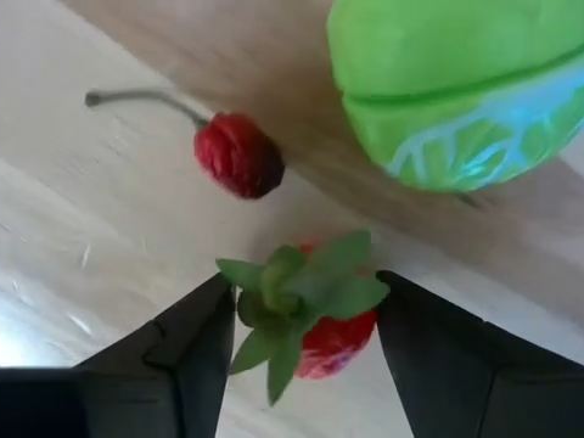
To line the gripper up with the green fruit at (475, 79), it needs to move 2.4 centimetres to the right.
